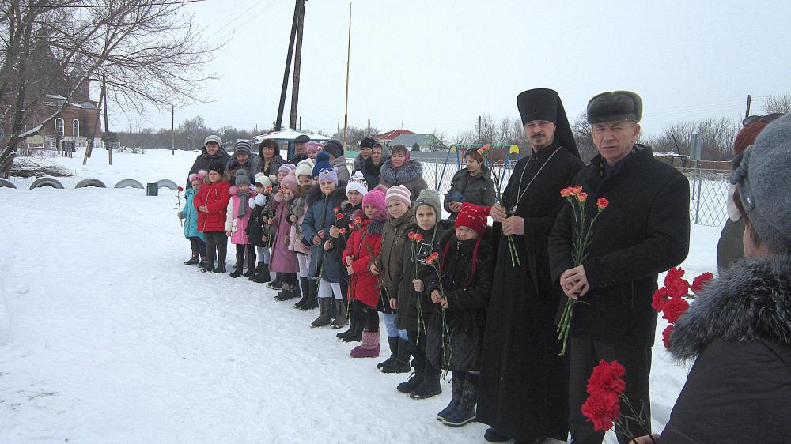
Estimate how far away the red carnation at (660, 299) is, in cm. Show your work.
Edge pixels: (666, 288), (654, 308)
True size: about 8.5 cm
Size in the image = sqrt((666 - 654)^2 + (308 - 288)^2) = 23 px
Focal length: about 540 px
Distance from the camera = focal length * true size / size in the image = 540 * 8.5 / 23 = 199.6 cm
